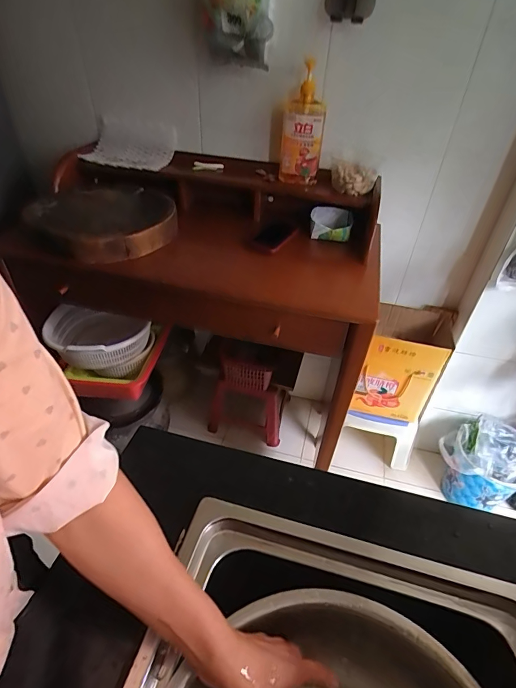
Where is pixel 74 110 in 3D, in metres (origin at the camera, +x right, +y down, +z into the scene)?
(-0.527, -0.670, 1.125)

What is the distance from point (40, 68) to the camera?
1.08 m

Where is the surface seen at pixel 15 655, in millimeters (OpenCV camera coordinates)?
(-234, 300, 369)

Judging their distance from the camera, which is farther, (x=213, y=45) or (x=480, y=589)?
(x=213, y=45)

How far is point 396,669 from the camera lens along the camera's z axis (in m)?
0.40

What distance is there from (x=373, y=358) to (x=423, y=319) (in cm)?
22.0

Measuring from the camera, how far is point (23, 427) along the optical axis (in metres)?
0.26

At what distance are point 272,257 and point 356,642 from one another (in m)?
0.83

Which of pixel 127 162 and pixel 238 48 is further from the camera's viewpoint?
pixel 127 162

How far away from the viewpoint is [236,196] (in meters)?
1.07

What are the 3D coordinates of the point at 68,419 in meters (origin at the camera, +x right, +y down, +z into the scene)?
(-0.145, 0.058, 0.296)

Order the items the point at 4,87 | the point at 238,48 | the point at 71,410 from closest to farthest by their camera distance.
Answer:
the point at 71,410 < the point at 238,48 < the point at 4,87

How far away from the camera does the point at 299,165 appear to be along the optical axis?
1011 mm

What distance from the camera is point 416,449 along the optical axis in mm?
1504

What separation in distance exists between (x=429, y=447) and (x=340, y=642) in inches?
46.49

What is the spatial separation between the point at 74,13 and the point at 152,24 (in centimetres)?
23.4

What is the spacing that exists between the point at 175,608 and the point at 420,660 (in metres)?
0.26

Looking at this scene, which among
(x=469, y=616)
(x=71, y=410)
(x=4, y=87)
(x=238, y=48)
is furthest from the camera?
(x=4, y=87)

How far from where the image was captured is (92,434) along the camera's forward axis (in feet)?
1.03

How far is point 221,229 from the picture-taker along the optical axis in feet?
3.46

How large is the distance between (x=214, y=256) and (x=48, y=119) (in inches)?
25.51

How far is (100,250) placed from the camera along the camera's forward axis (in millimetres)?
851

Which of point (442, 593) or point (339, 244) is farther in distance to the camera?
point (339, 244)
